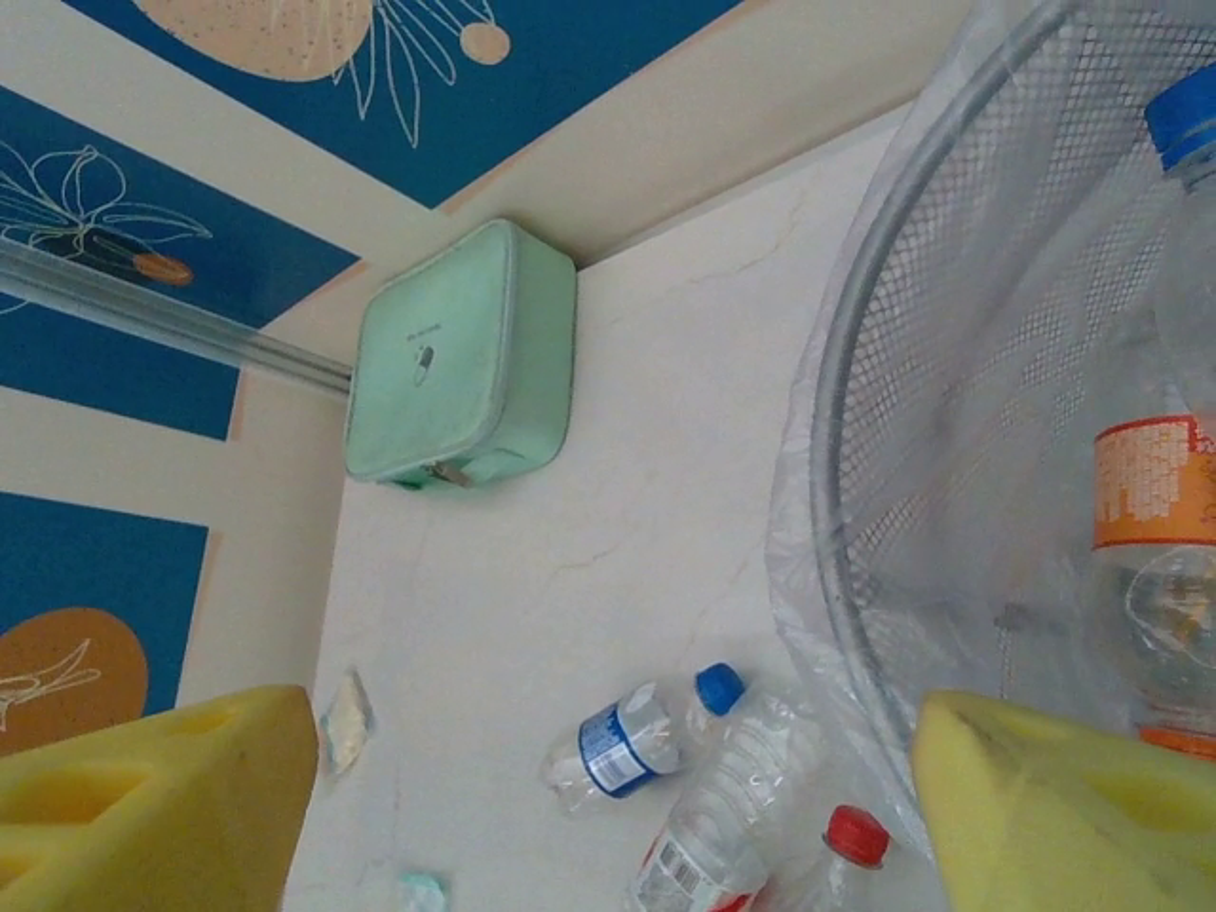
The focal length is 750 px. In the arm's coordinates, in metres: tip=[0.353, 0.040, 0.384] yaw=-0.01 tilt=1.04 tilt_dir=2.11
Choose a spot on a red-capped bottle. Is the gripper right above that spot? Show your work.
Red-capped bottle: pixel (855, 836)
Where the gripper would land: (897, 729)
Error right in the picture ≈ -0.123 m
Error up in the picture ≈ -0.049 m
Picture right, in the arm's axes = (cos(yaw), sin(yaw)) = (cos(-0.01), sin(-0.01)) = (1.000, -0.010)
Picture up, in the arm's axes = (-sin(yaw), cos(yaw)) = (0.010, 1.000)
Move = error right × picture right + error up × picture up = -0.123 × (1.000, -0.010) + (-0.049) × (0.010, 1.000) = (-0.123, -0.048) m
Goal = tip + move = (0.353, 0.040) + (-0.123, -0.048) = (0.230, -0.008) m
Length of the move = √((-0.123)² + (-0.048)²) = 0.132 m
Lined up (within 0.02 m)? 0.132 ≥ 0.02, so no
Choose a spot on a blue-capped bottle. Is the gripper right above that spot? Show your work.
Blue-capped bottle: pixel (637, 734)
Where the gripper would land: (897, 729)
Error right in the picture ≈ -0.261 m
Error up in the picture ≈ 0.001 m
Picture right, in the arm's axes = (cos(yaw), sin(yaw)) = (cos(-0.01), sin(-0.01)) = (1.000, -0.010)
Picture up, in the arm's axes = (-sin(yaw), cos(yaw)) = (0.010, 1.000)
Move = error right × picture right + error up × picture up = -0.261 × (1.000, -0.010) + 0.001 × (0.010, 1.000) = (-0.261, 0.004) m
Goal = tip + move = (0.353, 0.040) + (-0.261, 0.004) = (0.092, 0.044) m
Length of the move = √((-0.261)² + 0.004²) = 0.261 m
Lined up (within 0.02 m)? 0.261 ≥ 0.02, so no
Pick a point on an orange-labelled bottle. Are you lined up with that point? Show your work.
Orange-labelled bottle: pixel (1150, 506)
Where the gripper would land: (897, 729)
Error right in the picture ≈ 0.045 m
Error up in the picture ≈ 0.066 m
Picture right, in the arm's axes = (cos(yaw), sin(yaw)) = (cos(-0.01), sin(-0.01)) = (1.000, -0.010)
Picture up, in the arm's axes = (-sin(yaw), cos(yaw)) = (0.010, 1.000)
Move = error right × picture right + error up × picture up = 0.045 × (1.000, -0.010) + 0.066 × (0.010, 1.000) = (0.046, 0.066) m
Goal = tip + move = (0.353, 0.040) + (0.046, 0.066) = (0.399, 0.106) m
Length of the move = √(0.046² + 0.066²) = 0.080 m
Lined up (within 0.02 m)? 0.080 ≥ 0.02, so no
